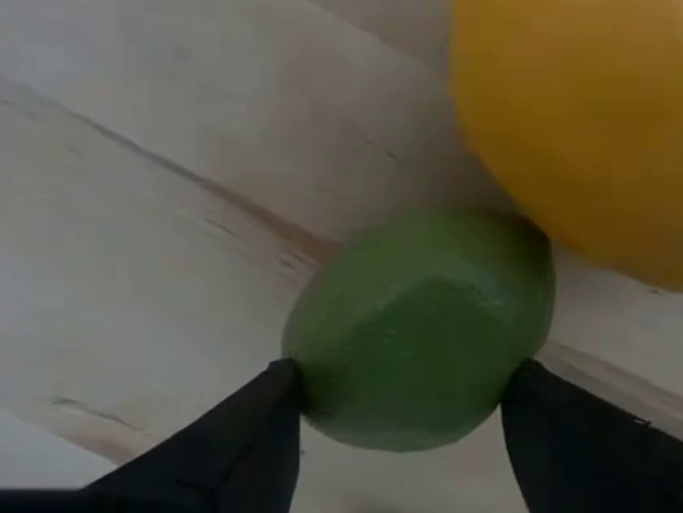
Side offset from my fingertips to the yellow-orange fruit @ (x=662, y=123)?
right: 3.0 cm

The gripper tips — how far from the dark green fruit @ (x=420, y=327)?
1.9 cm

